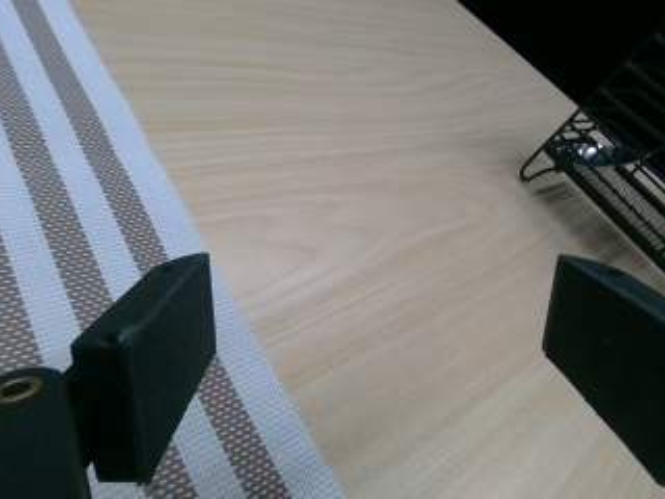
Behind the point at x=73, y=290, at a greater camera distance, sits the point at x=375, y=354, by 3.1 cm.
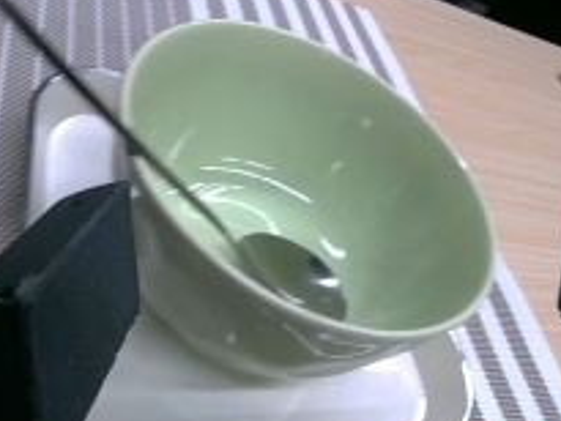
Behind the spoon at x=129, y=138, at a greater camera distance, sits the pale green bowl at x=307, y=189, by 9.6 cm.
